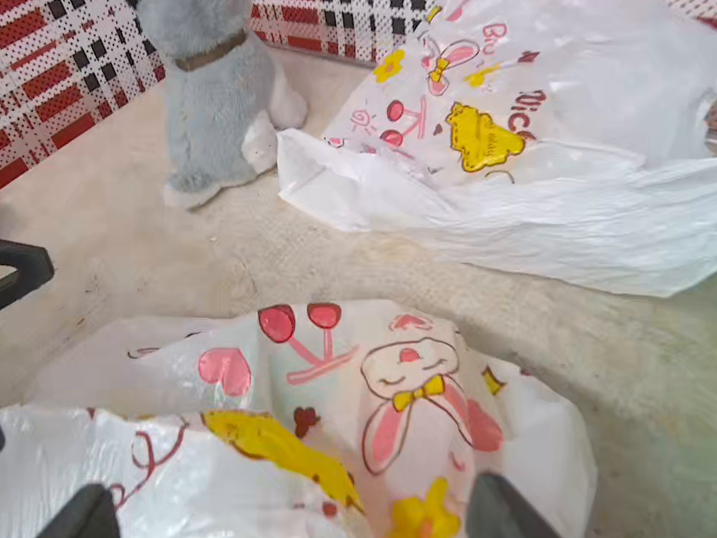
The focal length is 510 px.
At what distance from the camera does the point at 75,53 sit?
2.146ft

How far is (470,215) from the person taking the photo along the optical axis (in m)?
0.353

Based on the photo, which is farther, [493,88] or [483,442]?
[493,88]

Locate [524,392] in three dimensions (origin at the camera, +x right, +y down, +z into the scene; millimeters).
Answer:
(83, 58, 286)

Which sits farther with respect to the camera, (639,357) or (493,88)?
(493,88)

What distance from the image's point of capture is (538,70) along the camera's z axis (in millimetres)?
448

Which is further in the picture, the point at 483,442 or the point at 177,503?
the point at 483,442

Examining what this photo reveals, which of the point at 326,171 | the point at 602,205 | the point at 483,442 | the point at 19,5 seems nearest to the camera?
the point at 483,442

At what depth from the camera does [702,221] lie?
0.304 metres

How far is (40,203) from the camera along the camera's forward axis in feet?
1.835

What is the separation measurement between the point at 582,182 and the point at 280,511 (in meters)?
0.253

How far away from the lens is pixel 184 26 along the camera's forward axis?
445 millimetres

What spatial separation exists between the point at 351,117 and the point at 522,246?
0.262m

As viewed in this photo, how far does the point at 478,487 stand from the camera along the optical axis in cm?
9.5

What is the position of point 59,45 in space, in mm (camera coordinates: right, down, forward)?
(-410, -286, 634)

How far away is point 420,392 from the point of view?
25.7 centimetres

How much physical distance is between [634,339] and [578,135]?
0.153 metres

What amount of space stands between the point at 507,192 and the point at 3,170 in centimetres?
64.6

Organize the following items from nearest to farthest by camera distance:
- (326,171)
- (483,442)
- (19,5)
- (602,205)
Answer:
1. (483,442)
2. (602,205)
3. (326,171)
4. (19,5)

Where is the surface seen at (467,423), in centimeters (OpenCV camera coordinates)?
(4.6, 6.3, 24.5)

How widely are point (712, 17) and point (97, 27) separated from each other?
2.335ft

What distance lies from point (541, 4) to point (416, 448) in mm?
403

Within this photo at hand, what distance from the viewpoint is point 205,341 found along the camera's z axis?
28.4 cm
